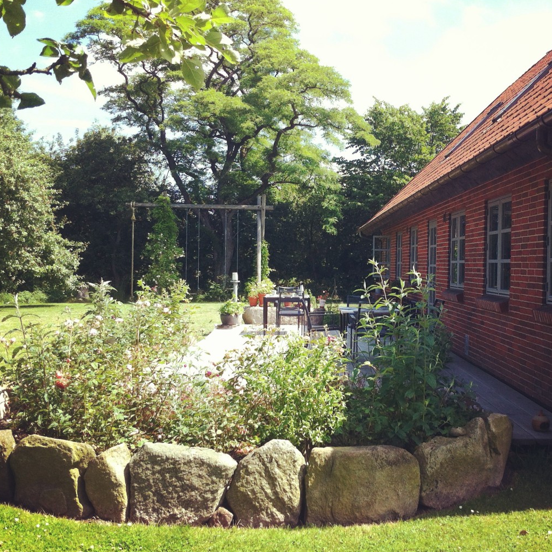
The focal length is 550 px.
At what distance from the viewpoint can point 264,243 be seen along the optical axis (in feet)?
68.5

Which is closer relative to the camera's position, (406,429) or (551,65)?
(406,429)

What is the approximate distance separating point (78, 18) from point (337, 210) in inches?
509

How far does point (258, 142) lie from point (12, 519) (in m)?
21.6

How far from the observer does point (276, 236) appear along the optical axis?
23531 mm

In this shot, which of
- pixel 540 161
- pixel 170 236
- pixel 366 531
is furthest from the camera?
pixel 170 236

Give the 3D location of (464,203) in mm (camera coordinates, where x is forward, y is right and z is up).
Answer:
(7728, 2642, 1016)

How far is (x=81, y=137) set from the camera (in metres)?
24.3

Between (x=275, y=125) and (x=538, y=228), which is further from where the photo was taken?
(x=275, y=125)

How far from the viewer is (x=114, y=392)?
3469 millimetres

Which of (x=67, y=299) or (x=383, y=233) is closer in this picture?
(x=383, y=233)

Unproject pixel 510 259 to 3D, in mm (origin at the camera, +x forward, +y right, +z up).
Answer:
(6033, 2559, 177)

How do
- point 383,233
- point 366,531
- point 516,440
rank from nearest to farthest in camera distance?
point 366,531
point 516,440
point 383,233

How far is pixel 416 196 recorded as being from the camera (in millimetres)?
8207

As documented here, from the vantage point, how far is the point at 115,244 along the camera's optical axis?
2386 centimetres

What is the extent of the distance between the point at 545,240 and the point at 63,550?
4.61 m

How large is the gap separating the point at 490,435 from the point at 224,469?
1.66 m

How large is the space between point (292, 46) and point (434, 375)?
22842 mm

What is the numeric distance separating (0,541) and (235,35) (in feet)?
77.7

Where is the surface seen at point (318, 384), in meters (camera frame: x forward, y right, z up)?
(3.62, 0.28, -0.71)

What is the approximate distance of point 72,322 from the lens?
4.03 meters

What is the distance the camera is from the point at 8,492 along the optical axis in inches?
136

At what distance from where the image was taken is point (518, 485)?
137 inches
